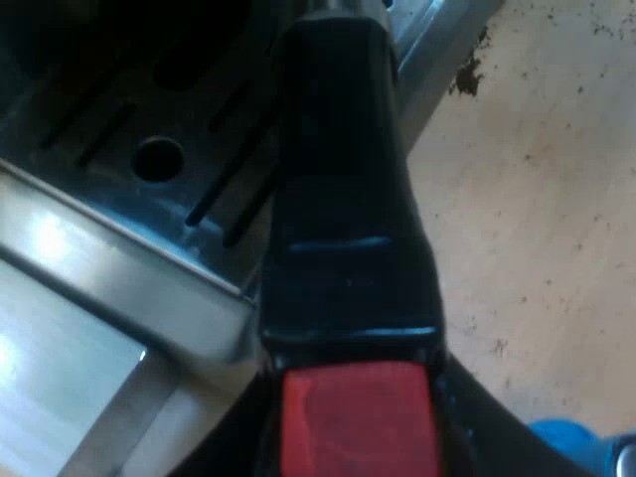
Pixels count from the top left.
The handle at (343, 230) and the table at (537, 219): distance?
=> Approx. 8.3 in
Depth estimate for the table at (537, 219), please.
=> Approx. 11.1 in
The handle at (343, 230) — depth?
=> Approx. 3.7 in
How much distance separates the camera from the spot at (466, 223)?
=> Approx. 11.0 in
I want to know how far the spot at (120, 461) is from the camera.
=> Approx. 8.9 in
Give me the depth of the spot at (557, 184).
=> Approx. 11.4 in
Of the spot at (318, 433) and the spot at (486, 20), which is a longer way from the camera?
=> The spot at (486, 20)
